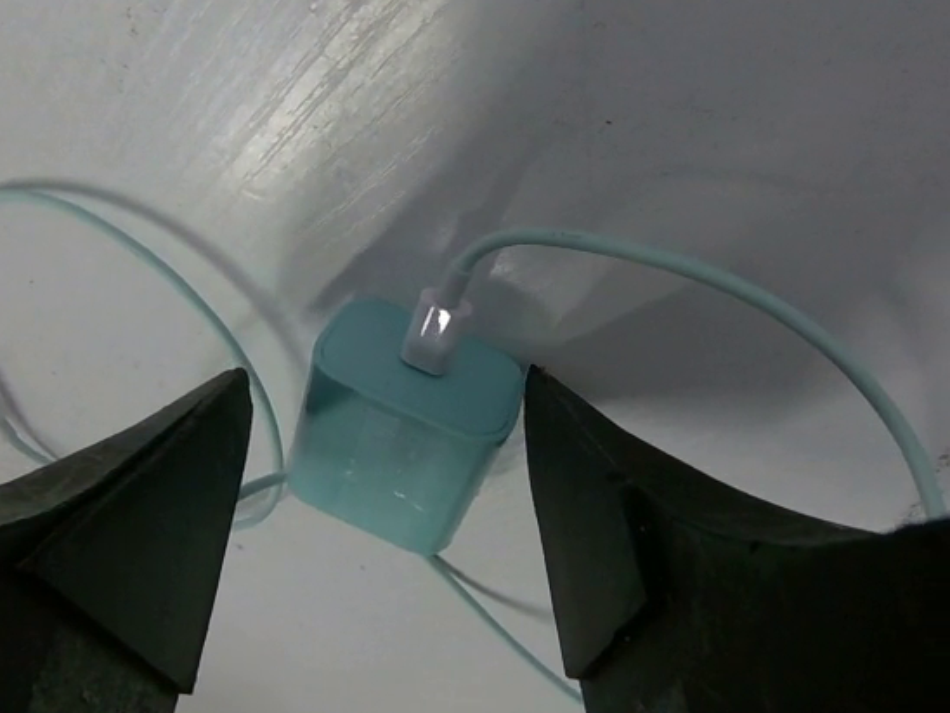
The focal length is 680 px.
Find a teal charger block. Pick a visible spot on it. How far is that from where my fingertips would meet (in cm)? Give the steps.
Where the fingertips would meet: at (384, 390), depth ≈ 14.9 cm
Teal charger block: at (397, 443), depth ≈ 13.3 cm
Ahead = object depth − fingertip depth = 13.3 − 14.9 = -1.6 cm
Right of the fingertips ≈ 0.3 cm
Down from the fingertips ≈ 0.8 cm
Distance = √(ahead² + right² + down²) = √((-1.6)² + 0.3² + 0.8²) = 1.8 cm
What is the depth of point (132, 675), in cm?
8.9
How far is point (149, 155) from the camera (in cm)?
14.9
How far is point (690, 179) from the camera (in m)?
0.115
